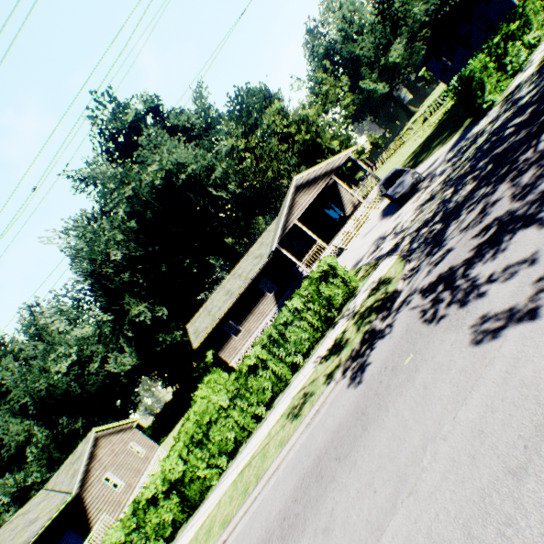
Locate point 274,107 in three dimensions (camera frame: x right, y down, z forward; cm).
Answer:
(53, -2583, 4644)

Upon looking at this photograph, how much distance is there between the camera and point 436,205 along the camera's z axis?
11739mm

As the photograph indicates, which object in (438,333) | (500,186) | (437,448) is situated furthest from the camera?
(500,186)

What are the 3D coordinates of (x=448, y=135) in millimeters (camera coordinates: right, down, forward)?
(11886, -9202, 19554)

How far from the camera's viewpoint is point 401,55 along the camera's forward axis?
190ft

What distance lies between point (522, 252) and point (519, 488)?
4338 millimetres

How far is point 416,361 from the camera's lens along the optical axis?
6.20 meters

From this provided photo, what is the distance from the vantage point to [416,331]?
6.98 metres

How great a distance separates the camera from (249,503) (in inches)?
319

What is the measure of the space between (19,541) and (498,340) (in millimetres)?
23731

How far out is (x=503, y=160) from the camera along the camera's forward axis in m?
9.34

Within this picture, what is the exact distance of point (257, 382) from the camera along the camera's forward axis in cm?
1208

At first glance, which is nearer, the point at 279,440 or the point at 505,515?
the point at 505,515

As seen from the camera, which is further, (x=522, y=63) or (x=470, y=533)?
(x=522, y=63)

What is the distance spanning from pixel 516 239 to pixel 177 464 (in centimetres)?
1278

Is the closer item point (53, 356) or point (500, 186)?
point (500, 186)

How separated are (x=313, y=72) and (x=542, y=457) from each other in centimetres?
9223

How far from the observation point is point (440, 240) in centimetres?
921

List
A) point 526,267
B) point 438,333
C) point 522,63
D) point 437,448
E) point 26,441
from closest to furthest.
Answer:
1. point 437,448
2. point 526,267
3. point 438,333
4. point 522,63
5. point 26,441

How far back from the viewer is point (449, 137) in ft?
62.0

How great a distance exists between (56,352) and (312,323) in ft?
191

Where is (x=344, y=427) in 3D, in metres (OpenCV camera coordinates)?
(1.71, 3.64, 6.78)

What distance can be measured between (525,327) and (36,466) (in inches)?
2543
